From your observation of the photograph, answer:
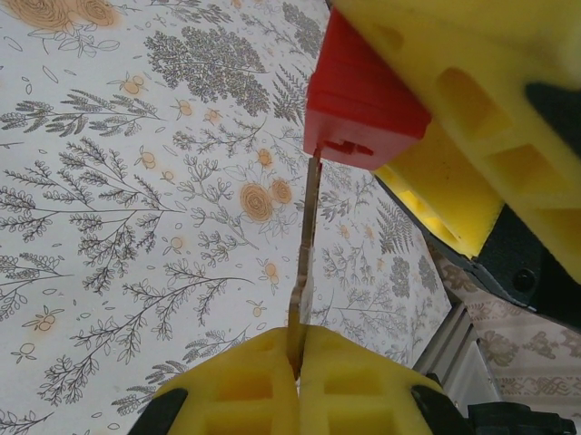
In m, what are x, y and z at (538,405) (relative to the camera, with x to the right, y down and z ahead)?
(0.413, 0.317, 0.591)

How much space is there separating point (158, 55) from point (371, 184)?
330 millimetres

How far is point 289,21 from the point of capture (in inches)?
19.65

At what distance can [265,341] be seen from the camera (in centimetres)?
8.3

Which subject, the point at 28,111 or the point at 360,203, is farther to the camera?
the point at 360,203

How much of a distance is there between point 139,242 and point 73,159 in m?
0.069

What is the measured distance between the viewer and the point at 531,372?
587 millimetres

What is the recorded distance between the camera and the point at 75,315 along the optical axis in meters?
0.203

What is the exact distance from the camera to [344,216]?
44.1 centimetres

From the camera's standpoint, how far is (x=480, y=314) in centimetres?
62.2

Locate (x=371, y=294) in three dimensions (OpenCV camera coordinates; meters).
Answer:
(0.095, 0.093, 0.431)

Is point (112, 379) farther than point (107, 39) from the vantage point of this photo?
No

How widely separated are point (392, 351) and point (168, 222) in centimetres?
30.9

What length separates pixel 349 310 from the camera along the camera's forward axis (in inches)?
15.37

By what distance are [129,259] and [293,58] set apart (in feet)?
1.181

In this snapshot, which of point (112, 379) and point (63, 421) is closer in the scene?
point (63, 421)

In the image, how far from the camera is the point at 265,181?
14.07 inches

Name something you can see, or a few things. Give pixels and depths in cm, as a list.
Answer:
- padlock [359,104]: 5.7 cm
- key [307,227]: 9.0 cm
